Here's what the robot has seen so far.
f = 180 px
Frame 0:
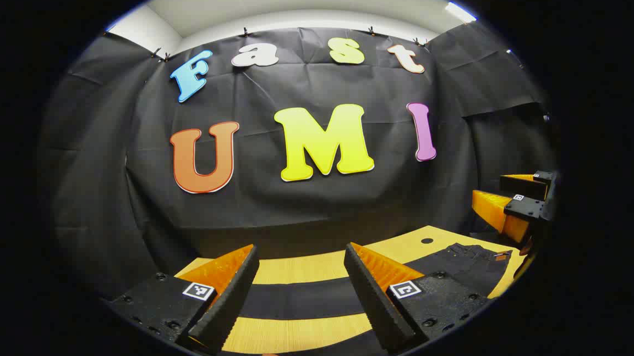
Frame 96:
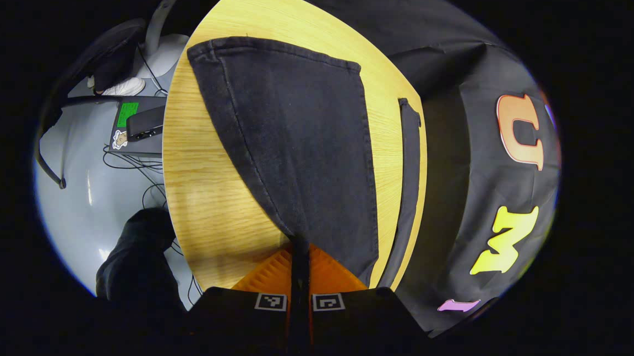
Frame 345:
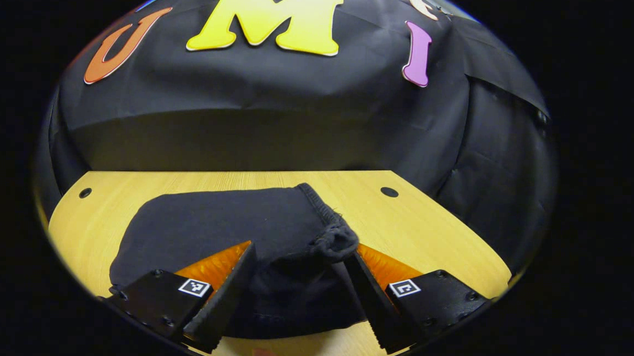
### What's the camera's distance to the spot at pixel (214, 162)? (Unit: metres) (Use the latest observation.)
0.379m

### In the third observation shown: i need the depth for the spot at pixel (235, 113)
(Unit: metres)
0.336m

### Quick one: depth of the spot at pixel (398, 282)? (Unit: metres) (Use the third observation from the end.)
0.078m

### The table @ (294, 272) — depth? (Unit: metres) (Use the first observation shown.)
0.581m

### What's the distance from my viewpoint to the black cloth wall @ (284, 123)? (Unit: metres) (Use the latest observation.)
0.395m

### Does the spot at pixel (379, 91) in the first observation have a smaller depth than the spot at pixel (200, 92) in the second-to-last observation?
no

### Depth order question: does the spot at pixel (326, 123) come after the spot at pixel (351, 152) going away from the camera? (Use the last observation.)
no

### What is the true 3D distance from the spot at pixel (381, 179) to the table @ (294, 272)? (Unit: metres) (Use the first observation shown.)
0.579m

